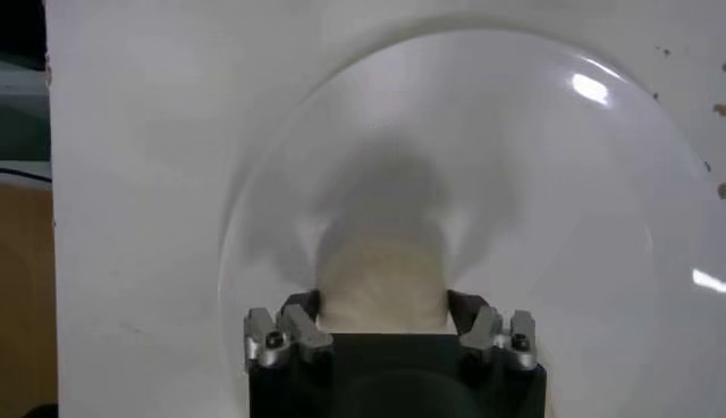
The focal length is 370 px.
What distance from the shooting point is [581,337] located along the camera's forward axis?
0.250m

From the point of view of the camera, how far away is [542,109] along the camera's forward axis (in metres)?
0.232

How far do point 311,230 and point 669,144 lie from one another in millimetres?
226

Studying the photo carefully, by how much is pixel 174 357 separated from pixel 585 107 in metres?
0.302

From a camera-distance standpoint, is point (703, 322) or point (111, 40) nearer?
point (111, 40)

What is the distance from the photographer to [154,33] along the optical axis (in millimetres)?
229

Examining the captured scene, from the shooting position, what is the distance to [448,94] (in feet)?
0.748

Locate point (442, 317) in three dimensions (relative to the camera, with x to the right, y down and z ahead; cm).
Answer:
(4.8, 6.7, 23.4)

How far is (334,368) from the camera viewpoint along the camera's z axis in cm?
14.3

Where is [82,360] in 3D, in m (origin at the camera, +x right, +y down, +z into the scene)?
(-0.178, 0.093, 0.229)

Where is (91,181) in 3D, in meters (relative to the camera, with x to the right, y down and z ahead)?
(-0.171, -0.018, 0.228)

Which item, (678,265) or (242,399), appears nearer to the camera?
(242,399)

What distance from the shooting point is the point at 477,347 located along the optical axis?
14.9cm

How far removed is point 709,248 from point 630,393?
110 mm

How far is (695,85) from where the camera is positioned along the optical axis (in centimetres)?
25.5

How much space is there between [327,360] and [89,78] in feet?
0.737

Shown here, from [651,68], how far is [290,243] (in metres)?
0.270

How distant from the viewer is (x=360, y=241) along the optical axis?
232mm

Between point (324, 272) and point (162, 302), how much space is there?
105 mm

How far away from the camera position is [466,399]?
4.93 inches
